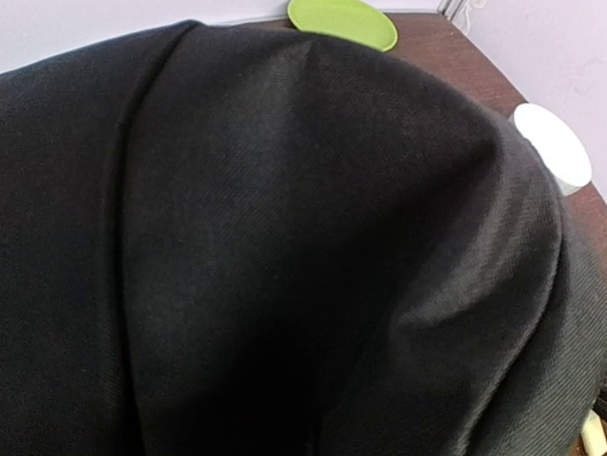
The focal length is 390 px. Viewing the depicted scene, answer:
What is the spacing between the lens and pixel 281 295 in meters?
0.08

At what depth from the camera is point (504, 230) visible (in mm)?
66

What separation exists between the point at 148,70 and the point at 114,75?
1.0 cm

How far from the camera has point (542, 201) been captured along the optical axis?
0.220ft

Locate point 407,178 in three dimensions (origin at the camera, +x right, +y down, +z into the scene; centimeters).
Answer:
(2.1, -1.0, 7.5)

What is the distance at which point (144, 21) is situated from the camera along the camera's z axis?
39.6 cm

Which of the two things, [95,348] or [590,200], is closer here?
[95,348]

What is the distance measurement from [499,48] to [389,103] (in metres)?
0.68

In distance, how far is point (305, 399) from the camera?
7.8 centimetres

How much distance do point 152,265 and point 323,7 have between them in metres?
0.51

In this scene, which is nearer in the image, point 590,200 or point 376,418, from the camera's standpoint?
point 376,418

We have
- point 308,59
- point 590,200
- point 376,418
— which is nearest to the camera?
point 376,418

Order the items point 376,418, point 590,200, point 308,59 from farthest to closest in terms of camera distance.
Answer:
point 590,200 → point 308,59 → point 376,418

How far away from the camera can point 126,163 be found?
0.270 feet

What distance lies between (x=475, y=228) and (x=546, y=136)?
0.41 m

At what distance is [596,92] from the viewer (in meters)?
0.46

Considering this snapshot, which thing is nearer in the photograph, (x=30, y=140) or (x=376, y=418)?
(x=376, y=418)

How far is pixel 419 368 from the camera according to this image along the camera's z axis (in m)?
0.06

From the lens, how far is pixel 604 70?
431 millimetres

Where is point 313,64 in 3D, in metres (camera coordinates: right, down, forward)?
(0.002, -0.036, 0.081)

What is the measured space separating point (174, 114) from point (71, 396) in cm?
7.0

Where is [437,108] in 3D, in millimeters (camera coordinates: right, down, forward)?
(28, -25, 75)
